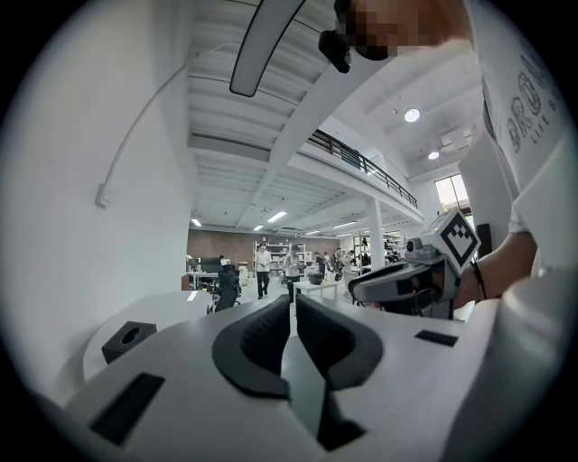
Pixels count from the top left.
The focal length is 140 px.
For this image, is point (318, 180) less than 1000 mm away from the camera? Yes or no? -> no
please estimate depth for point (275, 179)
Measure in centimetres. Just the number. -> 255
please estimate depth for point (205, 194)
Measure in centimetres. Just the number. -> 314
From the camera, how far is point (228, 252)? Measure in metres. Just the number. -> 5.25
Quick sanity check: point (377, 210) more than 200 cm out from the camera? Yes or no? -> yes
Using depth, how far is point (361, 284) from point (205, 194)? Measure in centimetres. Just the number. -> 386
